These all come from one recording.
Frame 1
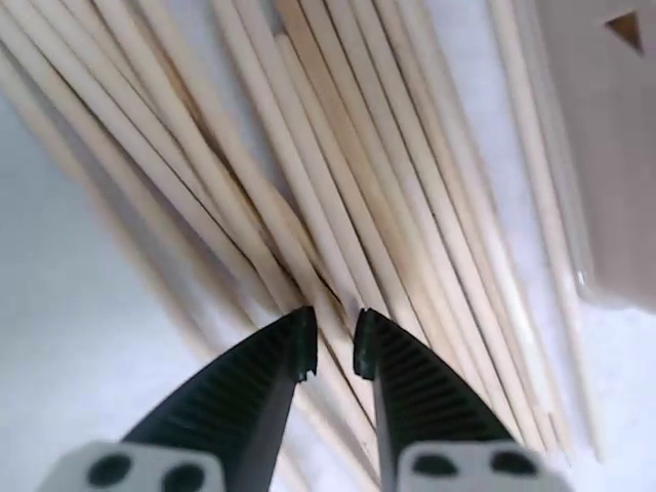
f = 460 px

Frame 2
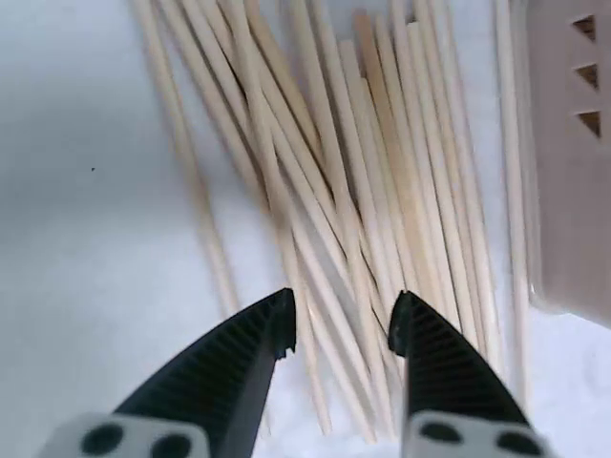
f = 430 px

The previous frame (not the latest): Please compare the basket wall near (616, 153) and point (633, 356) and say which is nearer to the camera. Of the basket wall near (616, 153) and point (633, 356), the one in front from the camera's view is the basket wall near (616, 153).
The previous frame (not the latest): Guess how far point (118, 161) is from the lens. Relative to the camera, point (118, 161) sits at a depth of 0.118 m.
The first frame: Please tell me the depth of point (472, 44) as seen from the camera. The scene depth at point (472, 44) is 0.133 m.
